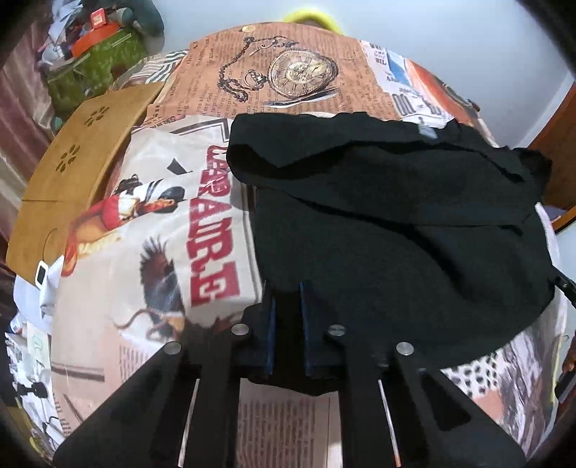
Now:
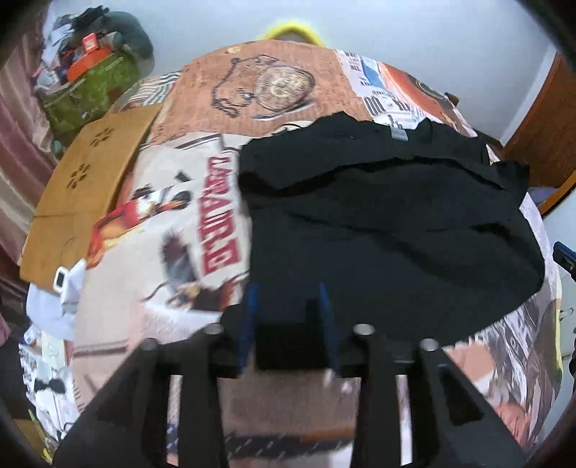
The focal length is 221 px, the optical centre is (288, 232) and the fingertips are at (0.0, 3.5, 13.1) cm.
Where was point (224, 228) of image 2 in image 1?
[219, 245]
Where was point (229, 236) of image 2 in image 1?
[225, 258]
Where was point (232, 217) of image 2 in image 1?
[230, 229]
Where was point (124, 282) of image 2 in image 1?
[97, 303]
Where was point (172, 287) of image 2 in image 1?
[152, 317]
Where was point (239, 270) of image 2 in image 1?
[236, 306]
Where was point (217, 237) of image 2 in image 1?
[210, 257]
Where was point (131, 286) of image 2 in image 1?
[104, 308]
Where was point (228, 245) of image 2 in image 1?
[223, 271]
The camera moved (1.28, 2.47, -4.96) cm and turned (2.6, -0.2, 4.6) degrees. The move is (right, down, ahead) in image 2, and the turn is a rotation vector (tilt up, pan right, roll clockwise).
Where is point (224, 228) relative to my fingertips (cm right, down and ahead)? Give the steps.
Same point in image 1: (219, 245)
Lens distortion: small
With the camera's turn undone = (219, 245) rotated by (-2.6, 0.2, -4.6) degrees = (221, 261)
Disparity in y = 261 − 228 = 33 px
Pixels from centre = 261 − 232 = 29 px
Depth = (focal length × move down − pixels from centre × move ahead) / disparity = (221 × 2.47 − 29 × (-4.96)) / 33 = (545.87 − (-143.84)) / 33 = 689.71 / 33 = 20.9 cm
Right of the camera ≈ -6.3 cm
Down from the camera ≈ -0.4 cm
Offset = (right, down, depth) − fingertips = (-6.3, -0.4, 20.9) − (0.0, 3.5, 13.1) = (-6.3, -3.9, 7.8) cm
Between the fingers? no
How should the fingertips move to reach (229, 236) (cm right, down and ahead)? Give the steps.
Same point in image 1: (225, 258)
Lens distortion: small
With the camera's turn undone = (225, 258) rotated by (-2.6, 0.2, -4.6) degrees = (228, 273)
Disparity in y = 273 − 236 = 37 px
Pixels from centre = 273 − 232 = 41 px
Depth = (focal length × move down − pixels from centre × move ahead) / disparity = (221 × 2.47 − 41 × (-4.96)) / 37 = (545.87 − (-203.36)) / 37 = 749.23 / 37 = 20.2 cm
Right of the camera = (x − centre x) × depth / focal length = (229 − 288) × 20.2 / 221 = -5.4 cm
Down from the camera = (y − centre y) × depth / focal length = (236 − 232) × 20.2 / 221 = 0.4 cm
Offset = (right, down, depth) − fingertips = (-5.4, 0.4, 20.2) − (0.0, 3.5, 13.1) = (-5.4, -3.1, 7.1) cm
Between the fingers? no
